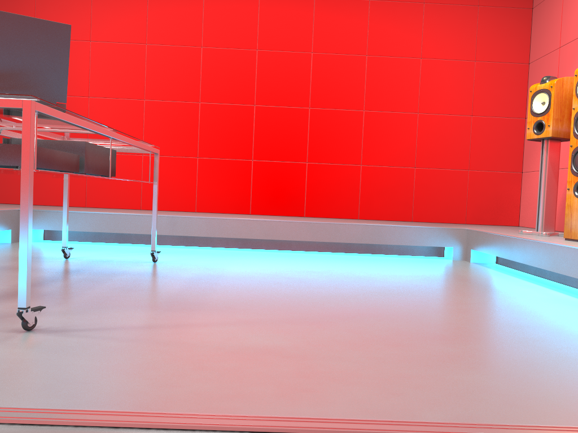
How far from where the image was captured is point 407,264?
3.45 metres

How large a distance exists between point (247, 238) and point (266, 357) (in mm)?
2686

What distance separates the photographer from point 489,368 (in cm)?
133

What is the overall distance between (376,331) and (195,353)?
2.04ft

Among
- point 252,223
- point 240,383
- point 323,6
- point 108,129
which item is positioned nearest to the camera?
point 240,383

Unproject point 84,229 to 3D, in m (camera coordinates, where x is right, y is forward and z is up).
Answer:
(-1.54, 3.78, -0.10)

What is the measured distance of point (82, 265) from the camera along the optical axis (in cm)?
276

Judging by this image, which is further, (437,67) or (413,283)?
(437,67)

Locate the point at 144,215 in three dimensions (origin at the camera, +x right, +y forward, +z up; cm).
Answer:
(-109, 378, 1)

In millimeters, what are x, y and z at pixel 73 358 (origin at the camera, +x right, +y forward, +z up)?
(-543, 1259, -358)

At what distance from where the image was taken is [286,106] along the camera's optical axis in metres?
4.57

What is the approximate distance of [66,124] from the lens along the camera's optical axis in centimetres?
205

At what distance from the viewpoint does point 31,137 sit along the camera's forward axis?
1.44 m

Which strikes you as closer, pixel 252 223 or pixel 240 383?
pixel 240 383

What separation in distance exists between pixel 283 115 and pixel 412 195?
4.58ft

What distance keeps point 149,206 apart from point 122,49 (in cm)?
143

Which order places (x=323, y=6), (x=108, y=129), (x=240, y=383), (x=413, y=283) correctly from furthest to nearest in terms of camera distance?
(x=323, y=6) > (x=413, y=283) > (x=108, y=129) > (x=240, y=383)

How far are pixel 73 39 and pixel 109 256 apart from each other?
2393mm

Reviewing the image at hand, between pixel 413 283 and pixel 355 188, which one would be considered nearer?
pixel 413 283

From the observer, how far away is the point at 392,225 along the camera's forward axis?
3823mm

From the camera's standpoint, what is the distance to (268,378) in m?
1.19

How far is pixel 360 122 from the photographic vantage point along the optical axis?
15.0ft

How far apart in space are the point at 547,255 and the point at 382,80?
244 cm
